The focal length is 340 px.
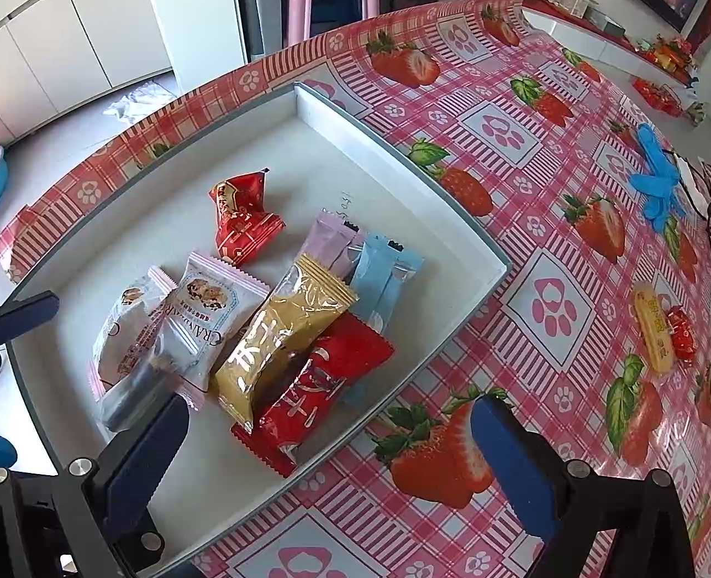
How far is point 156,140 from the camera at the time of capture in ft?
0.652

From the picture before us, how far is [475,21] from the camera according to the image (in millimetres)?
343

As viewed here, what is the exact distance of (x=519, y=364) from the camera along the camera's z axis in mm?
202

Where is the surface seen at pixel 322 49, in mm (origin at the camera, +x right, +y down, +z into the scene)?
(-24, -209, 244)

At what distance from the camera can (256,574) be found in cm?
14.0

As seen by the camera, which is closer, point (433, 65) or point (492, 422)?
point (492, 422)

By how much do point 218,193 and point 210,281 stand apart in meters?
0.054

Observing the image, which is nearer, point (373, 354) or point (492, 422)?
point (492, 422)

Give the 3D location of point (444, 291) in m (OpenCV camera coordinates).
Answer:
(0.056, 0.002, 0.210)

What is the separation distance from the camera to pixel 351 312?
0.607 feet

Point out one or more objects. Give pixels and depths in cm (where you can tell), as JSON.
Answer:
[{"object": "gold bar", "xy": [280, 338], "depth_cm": 15.5}, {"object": "white tray", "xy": [395, 167], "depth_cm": 21.4}, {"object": "red candy", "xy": [680, 342]}, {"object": "red bar", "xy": [318, 389], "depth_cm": 15.6}, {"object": "yellow bar", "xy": [653, 331]}, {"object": "red packet", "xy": [242, 220], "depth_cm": 18.4}]

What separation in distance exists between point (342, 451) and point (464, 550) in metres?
0.105

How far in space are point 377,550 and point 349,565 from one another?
1.8 centimetres

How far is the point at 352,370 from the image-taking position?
0.523 ft

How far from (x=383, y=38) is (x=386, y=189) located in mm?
189

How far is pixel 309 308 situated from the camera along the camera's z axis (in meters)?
0.159

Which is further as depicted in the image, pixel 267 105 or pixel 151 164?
pixel 267 105

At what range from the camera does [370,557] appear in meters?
0.152
